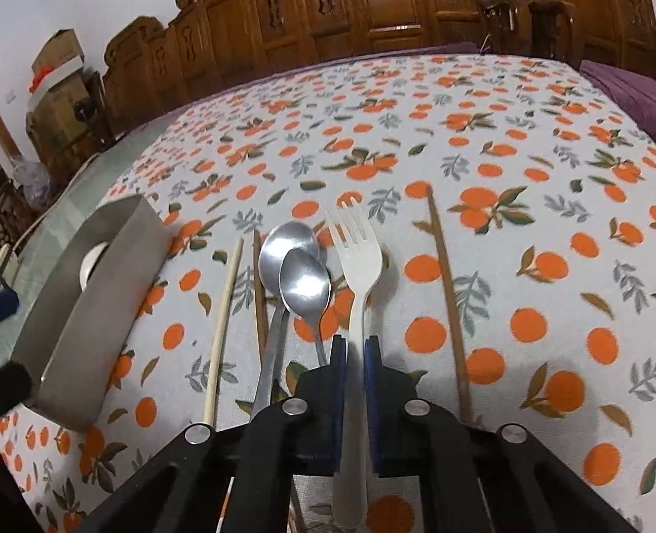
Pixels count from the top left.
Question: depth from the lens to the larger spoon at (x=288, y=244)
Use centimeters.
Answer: The larger spoon at (x=288, y=244) sits 18.9 cm from the camera.

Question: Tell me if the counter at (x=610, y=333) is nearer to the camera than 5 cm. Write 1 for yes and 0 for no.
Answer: 0

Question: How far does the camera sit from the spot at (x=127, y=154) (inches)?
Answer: The estimated depth of the spot at (x=127, y=154) from the camera is 24.3 in.

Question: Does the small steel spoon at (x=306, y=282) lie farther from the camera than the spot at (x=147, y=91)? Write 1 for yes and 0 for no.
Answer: 0

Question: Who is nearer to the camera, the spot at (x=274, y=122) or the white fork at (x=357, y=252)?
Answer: Of the white fork at (x=357, y=252) and the spot at (x=274, y=122), the one nearer the lens is the white fork at (x=357, y=252).

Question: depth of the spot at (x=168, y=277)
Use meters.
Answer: The z-distance from the camera to the spot at (x=168, y=277) is 0.237 m.

